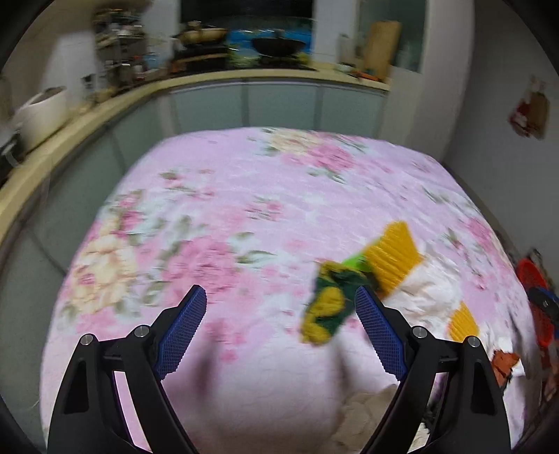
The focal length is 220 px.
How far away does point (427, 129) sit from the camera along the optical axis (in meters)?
0.777

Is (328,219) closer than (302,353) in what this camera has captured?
No

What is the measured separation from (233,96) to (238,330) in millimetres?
1004

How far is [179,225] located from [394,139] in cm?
111.0

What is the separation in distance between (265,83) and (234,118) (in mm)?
230

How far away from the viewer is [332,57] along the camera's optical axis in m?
1.122

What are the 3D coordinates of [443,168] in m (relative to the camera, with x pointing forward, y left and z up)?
(0.383, -0.390, 0.151)

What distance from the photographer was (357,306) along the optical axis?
11.0 cm

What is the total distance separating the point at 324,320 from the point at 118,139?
2.548 feet

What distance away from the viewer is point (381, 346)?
76mm

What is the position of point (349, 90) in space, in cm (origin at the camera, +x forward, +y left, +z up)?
(87.2, -35.6, 71.0)

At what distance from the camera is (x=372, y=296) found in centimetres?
9.6

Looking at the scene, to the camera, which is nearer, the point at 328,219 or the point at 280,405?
the point at 280,405

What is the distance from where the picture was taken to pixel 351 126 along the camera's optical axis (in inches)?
40.60

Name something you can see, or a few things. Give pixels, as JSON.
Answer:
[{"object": "rice cooker", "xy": [38, 115]}]

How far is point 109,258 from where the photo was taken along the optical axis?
0.612 feet

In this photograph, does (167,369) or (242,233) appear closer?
(167,369)

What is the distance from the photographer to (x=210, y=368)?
0.132m
